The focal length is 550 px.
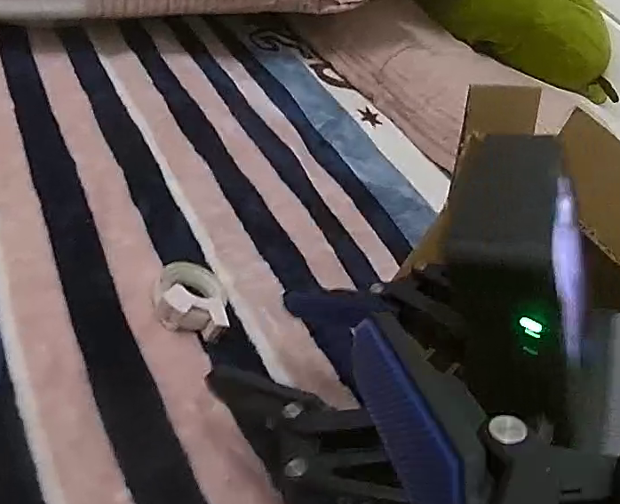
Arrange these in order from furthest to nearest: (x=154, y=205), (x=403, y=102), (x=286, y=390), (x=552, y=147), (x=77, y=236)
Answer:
(x=403, y=102) > (x=154, y=205) > (x=77, y=236) > (x=286, y=390) > (x=552, y=147)

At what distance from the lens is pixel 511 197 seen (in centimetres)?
14.2

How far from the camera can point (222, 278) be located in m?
0.336

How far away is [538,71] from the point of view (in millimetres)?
756

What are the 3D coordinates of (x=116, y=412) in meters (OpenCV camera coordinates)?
(-0.088, 0.079, 0.241)

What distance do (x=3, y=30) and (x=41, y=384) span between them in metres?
0.376

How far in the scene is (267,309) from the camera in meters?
0.337

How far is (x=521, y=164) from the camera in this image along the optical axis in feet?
0.511

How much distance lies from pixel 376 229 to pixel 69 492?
1.072 ft

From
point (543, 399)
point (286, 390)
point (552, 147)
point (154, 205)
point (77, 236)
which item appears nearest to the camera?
point (543, 399)

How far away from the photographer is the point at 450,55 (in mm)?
694

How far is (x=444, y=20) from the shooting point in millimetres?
793

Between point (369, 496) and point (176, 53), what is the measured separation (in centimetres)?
49.9

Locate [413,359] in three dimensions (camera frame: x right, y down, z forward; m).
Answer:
(0.022, 0.022, 0.109)

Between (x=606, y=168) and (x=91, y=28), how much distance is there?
1.651 feet

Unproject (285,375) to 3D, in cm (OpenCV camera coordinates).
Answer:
(-1.2, 7.0, 30.6)

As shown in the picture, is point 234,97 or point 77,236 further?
point 234,97

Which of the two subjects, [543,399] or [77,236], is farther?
[77,236]

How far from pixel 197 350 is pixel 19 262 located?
0.359ft

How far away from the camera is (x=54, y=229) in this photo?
0.295 metres

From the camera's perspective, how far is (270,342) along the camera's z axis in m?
0.319

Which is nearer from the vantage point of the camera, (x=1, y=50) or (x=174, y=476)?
(x=174, y=476)

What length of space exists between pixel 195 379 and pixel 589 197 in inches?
12.09
